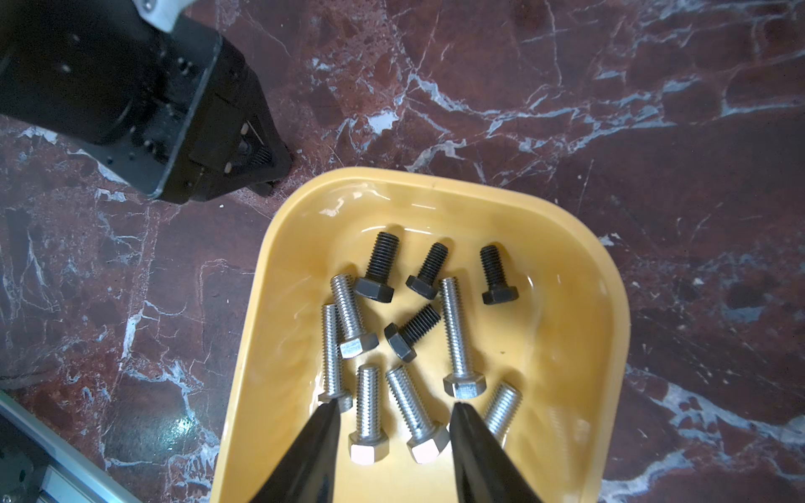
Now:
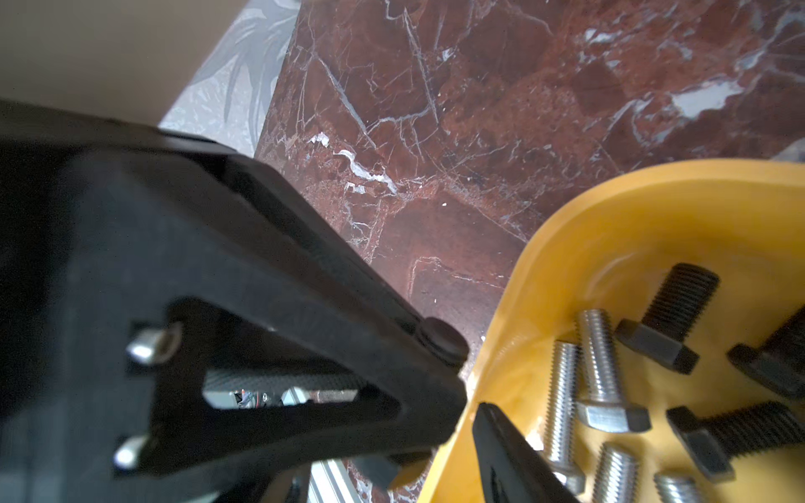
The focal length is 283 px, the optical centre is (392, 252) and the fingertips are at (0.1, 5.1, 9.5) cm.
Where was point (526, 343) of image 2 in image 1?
[302, 312]
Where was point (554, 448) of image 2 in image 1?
[330, 385]
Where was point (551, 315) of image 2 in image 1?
[314, 285]
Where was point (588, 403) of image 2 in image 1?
[343, 342]
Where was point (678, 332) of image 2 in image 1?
[382, 277]
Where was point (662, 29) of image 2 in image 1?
[357, 69]
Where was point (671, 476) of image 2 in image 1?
[392, 369]
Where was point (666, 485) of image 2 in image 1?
[390, 375]
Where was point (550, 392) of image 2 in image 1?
[323, 345]
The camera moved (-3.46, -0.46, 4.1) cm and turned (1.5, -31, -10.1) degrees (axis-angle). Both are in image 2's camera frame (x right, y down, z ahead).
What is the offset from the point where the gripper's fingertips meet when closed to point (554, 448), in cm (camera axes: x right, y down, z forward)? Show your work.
Match in image 1: (330, 385)
Lens distortion: small
With the camera's turn undone = (330, 385) rotated by (-1.5, 31, 10.1) degrees = (462, 396)
Parallax in x = 462 − 554 = -92 px
Pixels from centre = 462 − 392 = 70 px
Depth = (focal length × move right − pixels from centre × move ahead) / parallax = (283 × (-3.46) − 70 × 4.1) / (-92) = (-979.18 − 287) / (-92) = -1266.18 / (-92) = 13.8 cm
Right of the camera ≈ 7.9 cm
Down from the camera ≈ 8.9 cm
From the fingertips = (right, down, depth) − fingertips = (7.9, 8.9, 13.8) − (0.1, 5.1, 9.5) = (7.8, 3.8, 4.3) cm
Between the fingers? no
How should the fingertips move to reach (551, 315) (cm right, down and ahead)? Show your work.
Match in image 1: (314, 285)
Lens distortion: small
With the camera's turn undone = (314, 285) rotated by (-1.5, 31, 10.1) degrees = (465, 292)
Parallax in x = 465 − 551 = -86 px
Pixels from centre = 465 − 392 = 73 px
Depth = (focal length × move right − pixels from centre × move ahead) / parallax = (283 × (-3.46) − 73 × 4.1) / (-86) = (-979.18 − 299.3) / (-86) = -1278.48 / (-86) = 14.9 cm
Right of the camera ≈ 8.4 cm
Down from the camera ≈ 3.1 cm
From the fingertips = (right, down, depth) − fingertips = (8.4, 3.1, 14.9) − (0.1, 5.1, 9.5) = (8.3, -2.0, 5.4) cm
Between the fingers? no
